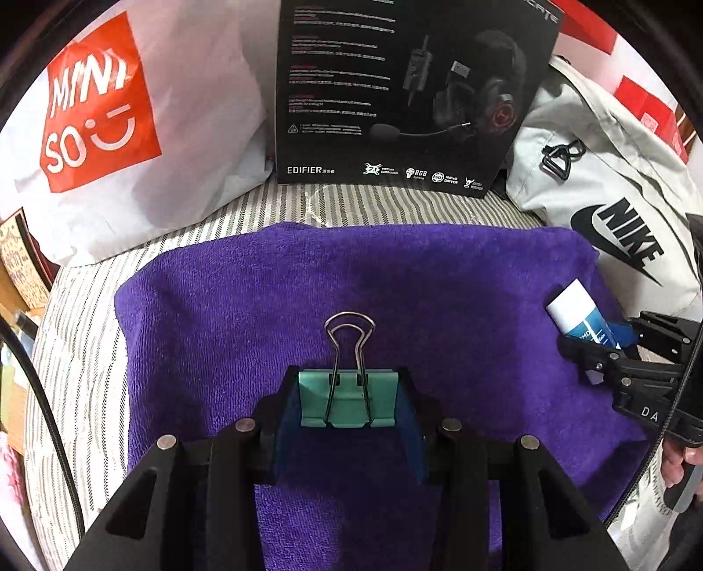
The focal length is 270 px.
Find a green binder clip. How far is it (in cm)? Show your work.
Location: (340, 399)
Endpoints: (304, 369), (391, 369)
Apparent size = 391 - 304 = 87 px
Real size ≈ 3.7 cm
Distance from the camera = focal length × real size / apparent size = 270 × 3.7 / 87 = 11.5 cm
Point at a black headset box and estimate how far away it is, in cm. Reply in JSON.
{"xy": [416, 94], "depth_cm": 14.9}
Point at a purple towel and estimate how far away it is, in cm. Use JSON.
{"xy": [215, 318], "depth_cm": 12.5}
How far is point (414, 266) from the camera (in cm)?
15.6
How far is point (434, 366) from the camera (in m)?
0.137
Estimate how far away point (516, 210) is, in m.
0.251
